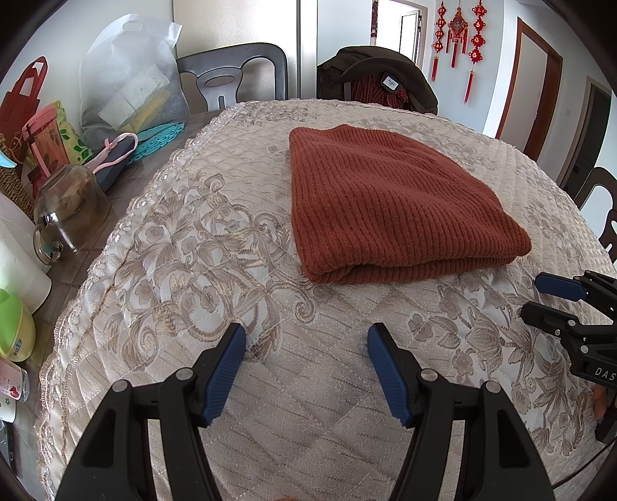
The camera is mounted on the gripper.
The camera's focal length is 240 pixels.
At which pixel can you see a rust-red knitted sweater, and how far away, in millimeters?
(x=390, y=200), 135 millimeters

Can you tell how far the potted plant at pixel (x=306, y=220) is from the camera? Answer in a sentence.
This image doesn't seem to have a potted plant in it.

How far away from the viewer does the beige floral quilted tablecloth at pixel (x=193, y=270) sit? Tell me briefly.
Looks like 152 millimeters.

